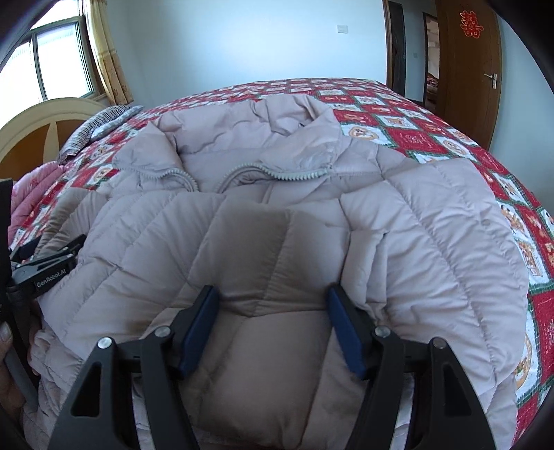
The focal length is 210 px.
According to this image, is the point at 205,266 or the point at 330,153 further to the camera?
the point at 330,153

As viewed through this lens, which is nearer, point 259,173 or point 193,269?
point 193,269

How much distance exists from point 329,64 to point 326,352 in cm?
218.8

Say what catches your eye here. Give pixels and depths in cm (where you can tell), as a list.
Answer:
- wooden door (467, 69)
- large beige quilted puffer jacket (433, 249): 9.5 cm

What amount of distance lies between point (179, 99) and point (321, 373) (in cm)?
139.1

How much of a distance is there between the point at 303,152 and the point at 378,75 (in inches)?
85.40

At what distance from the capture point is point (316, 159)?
0.171 metres

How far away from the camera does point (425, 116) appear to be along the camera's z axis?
370mm

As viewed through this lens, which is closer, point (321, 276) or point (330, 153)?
point (321, 276)

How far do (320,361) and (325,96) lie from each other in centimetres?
63.4

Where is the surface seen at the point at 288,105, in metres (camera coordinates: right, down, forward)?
(0.022, -0.165, 0.230)

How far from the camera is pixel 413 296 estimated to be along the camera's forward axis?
85mm

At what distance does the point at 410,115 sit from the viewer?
1.182 feet

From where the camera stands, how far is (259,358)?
0.275 ft

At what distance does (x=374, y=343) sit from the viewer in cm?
6.3

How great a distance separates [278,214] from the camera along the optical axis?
125mm

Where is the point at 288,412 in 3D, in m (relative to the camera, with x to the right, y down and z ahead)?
(0.007, 0.073, 0.065)

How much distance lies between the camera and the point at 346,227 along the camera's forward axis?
0.407ft
